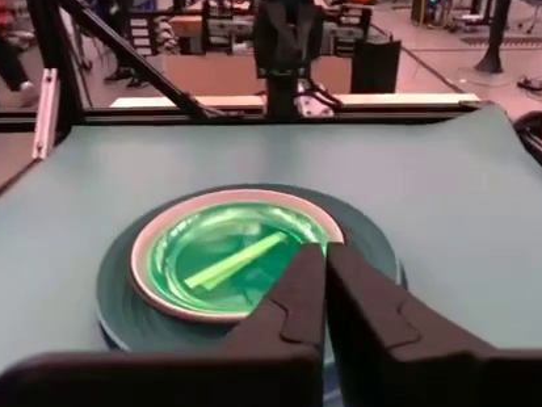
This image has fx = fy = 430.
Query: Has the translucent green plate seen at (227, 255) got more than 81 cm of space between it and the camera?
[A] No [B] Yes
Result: A
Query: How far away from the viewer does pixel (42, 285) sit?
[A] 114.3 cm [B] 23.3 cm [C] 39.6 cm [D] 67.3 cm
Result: C
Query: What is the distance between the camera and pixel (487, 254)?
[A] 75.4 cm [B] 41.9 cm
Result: B
